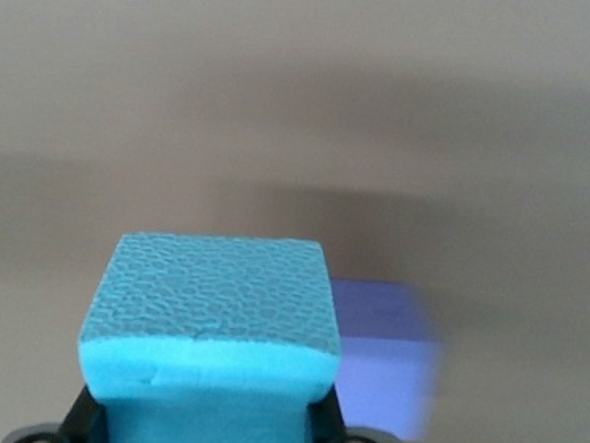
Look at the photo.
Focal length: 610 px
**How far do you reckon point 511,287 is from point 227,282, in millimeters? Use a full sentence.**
Between point 511,287 and point 227,282, the distance is 254 millimeters.

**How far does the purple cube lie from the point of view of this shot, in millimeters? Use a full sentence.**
In camera coordinates, the purple cube has a depth of 305 millimeters.

